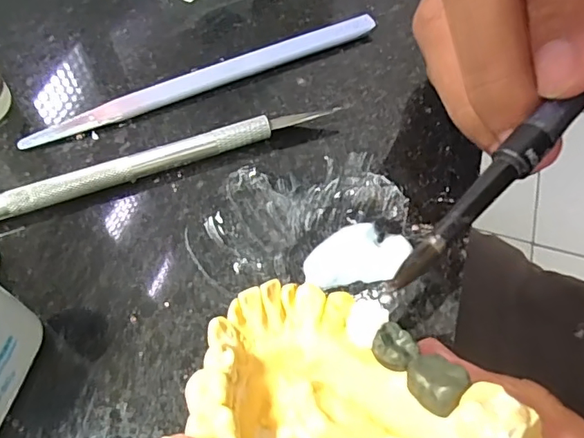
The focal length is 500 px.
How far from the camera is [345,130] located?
0.588ft

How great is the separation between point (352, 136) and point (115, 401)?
113mm

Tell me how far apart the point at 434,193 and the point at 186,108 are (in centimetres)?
9.2

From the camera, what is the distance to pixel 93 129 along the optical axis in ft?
0.579

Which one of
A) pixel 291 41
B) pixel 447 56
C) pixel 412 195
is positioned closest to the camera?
pixel 447 56

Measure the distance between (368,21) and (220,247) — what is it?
0.113 meters

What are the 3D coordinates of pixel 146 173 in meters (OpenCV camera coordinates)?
(-0.048, -0.015, 0.165)

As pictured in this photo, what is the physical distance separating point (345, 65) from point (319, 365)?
0.124 m

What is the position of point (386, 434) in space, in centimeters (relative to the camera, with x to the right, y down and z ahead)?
(1.9, 4.4, 10.5)

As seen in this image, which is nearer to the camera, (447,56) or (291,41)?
(447,56)

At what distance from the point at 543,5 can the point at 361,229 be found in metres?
0.075

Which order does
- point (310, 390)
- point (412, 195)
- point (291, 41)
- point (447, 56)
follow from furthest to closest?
point (291, 41)
point (412, 195)
point (447, 56)
point (310, 390)

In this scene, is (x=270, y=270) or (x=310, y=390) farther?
(x=270, y=270)

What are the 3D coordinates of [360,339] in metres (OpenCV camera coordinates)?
(0.015, 0.027, 0.113)

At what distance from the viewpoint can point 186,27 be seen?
0.204 m

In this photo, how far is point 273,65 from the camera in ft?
0.631

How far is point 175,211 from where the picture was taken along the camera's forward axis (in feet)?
0.529

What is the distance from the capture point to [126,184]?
16.4cm

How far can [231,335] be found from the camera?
11.2cm

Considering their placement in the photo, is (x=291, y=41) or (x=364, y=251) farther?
(x=291, y=41)

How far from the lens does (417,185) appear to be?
0.168 meters

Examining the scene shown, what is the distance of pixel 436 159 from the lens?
0.173m

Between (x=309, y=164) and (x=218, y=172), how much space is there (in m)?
0.031
